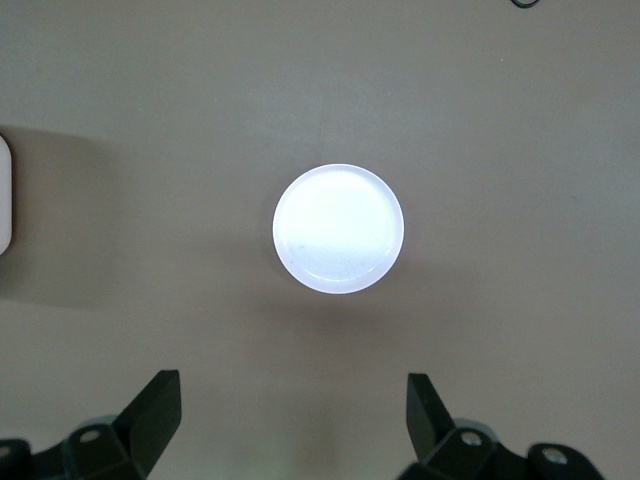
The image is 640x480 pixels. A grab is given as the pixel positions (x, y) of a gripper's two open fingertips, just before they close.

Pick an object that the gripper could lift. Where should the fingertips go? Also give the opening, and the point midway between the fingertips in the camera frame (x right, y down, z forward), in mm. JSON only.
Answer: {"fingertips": [[372, 215], [402, 191]], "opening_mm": 55, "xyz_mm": [93, -54, 556]}

